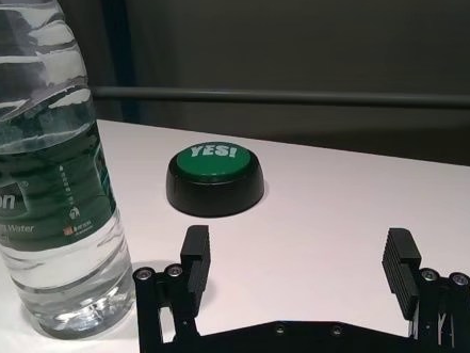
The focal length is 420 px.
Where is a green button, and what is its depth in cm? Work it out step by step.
Location: (215, 179)
Endpoints: (166, 180), (263, 180)
Apparent size = 263 - 166 = 97 px
True size: about 8.3 cm
Depth = focal length * true size / apparent size = 420 * 8.3 / 97 = 35.9 cm
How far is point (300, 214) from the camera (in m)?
0.351
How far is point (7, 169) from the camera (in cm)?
18.2
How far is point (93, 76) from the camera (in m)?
0.895
